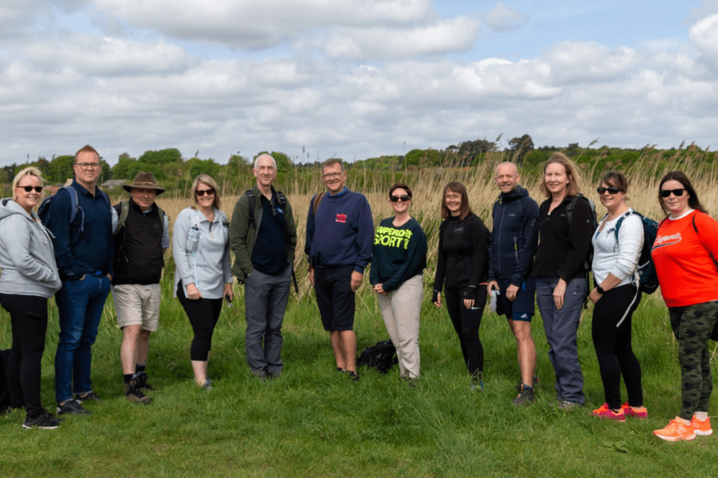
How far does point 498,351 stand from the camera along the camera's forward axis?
6456 millimetres

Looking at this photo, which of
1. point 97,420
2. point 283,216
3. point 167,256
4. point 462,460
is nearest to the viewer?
point 462,460

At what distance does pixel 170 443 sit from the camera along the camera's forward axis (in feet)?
14.5

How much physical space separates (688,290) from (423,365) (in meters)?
2.53

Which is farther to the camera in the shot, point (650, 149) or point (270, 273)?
point (650, 149)

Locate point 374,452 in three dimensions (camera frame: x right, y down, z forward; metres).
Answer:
(0.10, 1.41, 4.15)

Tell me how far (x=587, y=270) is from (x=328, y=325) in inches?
90.2

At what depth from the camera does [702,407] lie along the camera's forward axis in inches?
182

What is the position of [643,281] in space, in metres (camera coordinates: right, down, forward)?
(2.02, 0.30, 4.55)

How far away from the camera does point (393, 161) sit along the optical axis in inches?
407

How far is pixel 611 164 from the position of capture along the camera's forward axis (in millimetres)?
11133

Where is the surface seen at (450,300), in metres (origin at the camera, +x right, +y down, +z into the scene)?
(0.78, 0.52, 5.36)

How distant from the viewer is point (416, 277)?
5.39m

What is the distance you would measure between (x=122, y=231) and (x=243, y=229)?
1.00 m

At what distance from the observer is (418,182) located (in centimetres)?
987

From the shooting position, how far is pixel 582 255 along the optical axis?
461 cm

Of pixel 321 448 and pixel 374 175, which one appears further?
pixel 374 175

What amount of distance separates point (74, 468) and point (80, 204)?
6.43ft

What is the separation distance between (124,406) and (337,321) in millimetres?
1920

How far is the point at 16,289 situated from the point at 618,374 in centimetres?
437

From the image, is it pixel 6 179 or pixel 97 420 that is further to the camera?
pixel 6 179

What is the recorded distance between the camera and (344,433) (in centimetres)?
452

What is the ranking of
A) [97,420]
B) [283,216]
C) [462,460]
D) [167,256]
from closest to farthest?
[462,460], [97,420], [283,216], [167,256]
